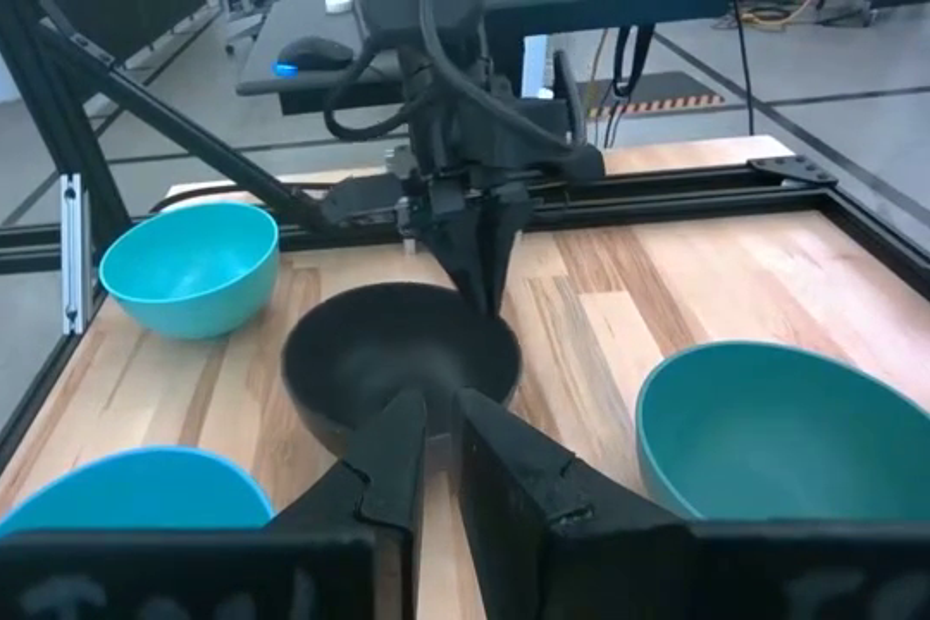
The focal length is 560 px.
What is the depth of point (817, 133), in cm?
256.7
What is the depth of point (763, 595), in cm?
3.5
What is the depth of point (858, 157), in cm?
237.5
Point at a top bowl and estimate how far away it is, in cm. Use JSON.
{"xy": [781, 438], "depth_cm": 34.0}
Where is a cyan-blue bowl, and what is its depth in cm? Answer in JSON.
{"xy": [192, 266], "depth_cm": 52.9}
